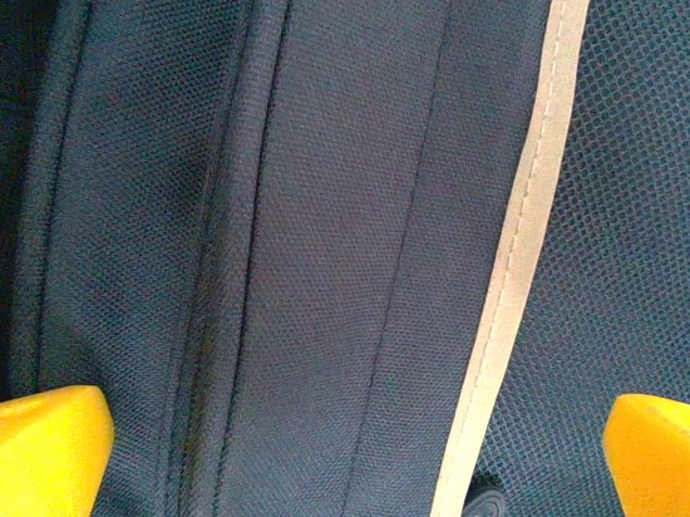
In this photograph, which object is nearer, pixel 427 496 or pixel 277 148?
pixel 277 148

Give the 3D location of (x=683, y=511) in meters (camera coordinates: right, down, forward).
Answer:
(0.052, 0.039, 0.073)

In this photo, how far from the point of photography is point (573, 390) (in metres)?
0.121

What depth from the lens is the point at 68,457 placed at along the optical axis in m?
0.083

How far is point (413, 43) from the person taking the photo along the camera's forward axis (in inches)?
3.72

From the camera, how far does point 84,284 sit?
9.7 cm

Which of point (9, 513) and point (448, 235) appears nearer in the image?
point (9, 513)

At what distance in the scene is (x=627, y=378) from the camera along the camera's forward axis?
0.404 feet

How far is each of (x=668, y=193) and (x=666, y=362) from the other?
0.044 m

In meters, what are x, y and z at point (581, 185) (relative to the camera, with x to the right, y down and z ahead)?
(0.053, -0.016, 0.108)

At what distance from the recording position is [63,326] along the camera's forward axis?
9.8cm

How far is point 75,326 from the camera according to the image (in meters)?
0.097

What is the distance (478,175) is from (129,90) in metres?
0.072

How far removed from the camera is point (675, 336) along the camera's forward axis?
0.123m

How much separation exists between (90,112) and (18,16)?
2.5 cm

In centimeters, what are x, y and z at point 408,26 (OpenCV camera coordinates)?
(1.2, -4.4, 9.4)

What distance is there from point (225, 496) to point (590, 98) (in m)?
0.114

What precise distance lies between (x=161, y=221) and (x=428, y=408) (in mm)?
72

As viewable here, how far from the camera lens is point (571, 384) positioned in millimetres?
120
